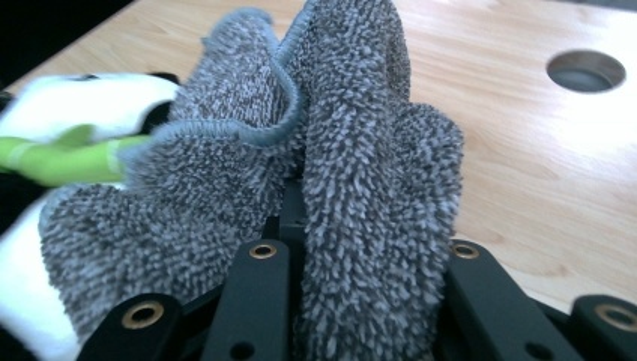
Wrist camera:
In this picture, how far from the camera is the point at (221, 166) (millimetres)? Depth: 119 mm.
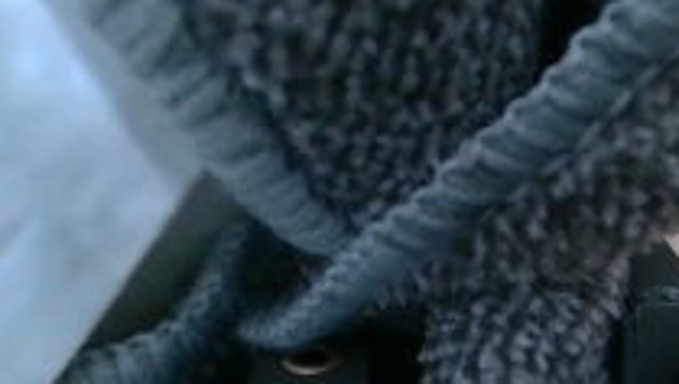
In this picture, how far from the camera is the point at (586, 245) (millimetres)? Depth: 69 mm.
